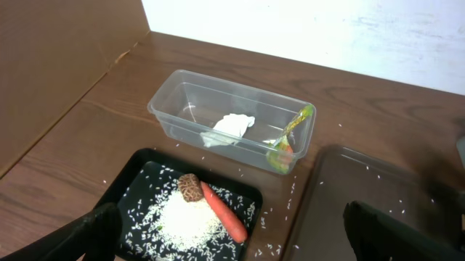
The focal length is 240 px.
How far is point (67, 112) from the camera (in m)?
0.59
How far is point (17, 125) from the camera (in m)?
0.50
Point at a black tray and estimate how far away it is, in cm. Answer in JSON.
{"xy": [146, 162], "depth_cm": 49.4}
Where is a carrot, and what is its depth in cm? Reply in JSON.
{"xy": [235, 228], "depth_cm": 39.5}
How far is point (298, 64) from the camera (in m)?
0.69
